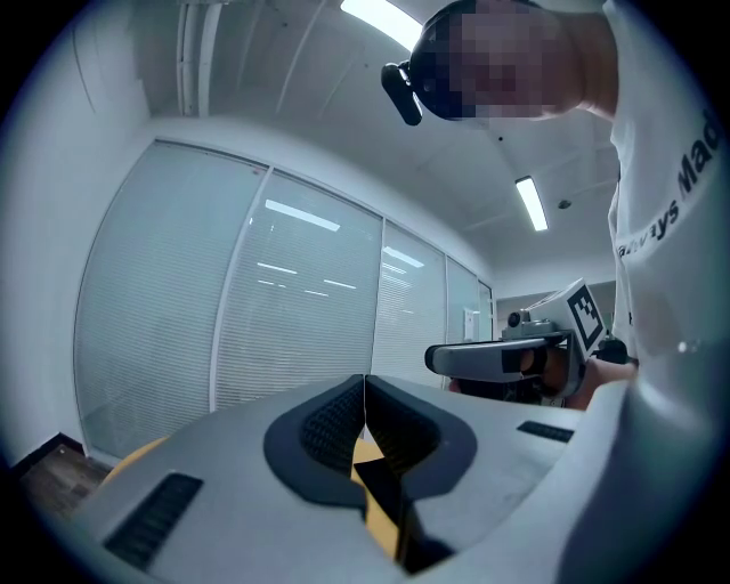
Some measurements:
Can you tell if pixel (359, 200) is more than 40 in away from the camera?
Yes
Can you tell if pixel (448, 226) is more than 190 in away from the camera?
No
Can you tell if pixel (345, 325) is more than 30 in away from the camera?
Yes
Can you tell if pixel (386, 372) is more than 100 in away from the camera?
No
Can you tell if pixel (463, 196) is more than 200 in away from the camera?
No
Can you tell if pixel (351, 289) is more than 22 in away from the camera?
Yes
